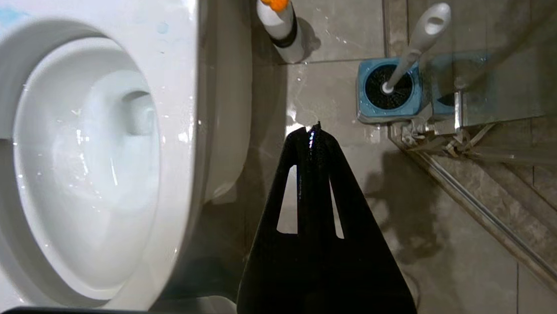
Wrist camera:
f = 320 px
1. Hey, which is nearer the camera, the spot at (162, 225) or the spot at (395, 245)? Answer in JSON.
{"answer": "spot at (162, 225)"}
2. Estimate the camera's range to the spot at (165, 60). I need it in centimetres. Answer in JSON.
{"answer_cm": 35.1}
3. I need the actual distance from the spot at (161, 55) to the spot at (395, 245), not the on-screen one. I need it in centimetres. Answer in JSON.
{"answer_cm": 58.8}
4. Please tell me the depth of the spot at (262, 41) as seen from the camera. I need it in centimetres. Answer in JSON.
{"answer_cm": 70.4}
